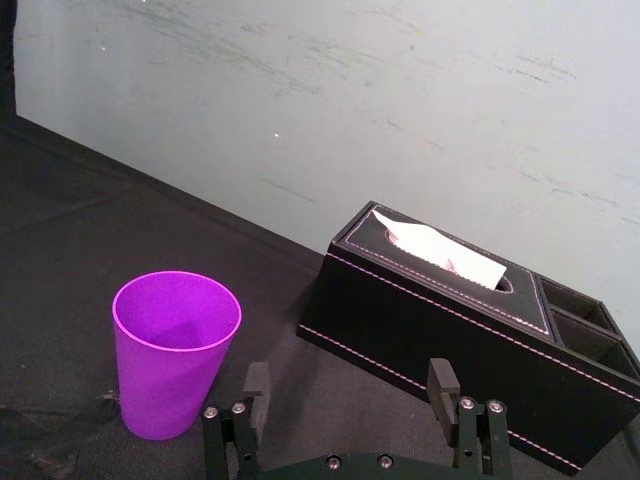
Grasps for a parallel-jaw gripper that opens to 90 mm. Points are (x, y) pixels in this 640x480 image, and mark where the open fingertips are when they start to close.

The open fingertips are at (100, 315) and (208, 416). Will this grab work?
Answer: Yes

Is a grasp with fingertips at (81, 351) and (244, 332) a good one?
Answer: Yes

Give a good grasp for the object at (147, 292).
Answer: [[87, 341], [249, 355]]

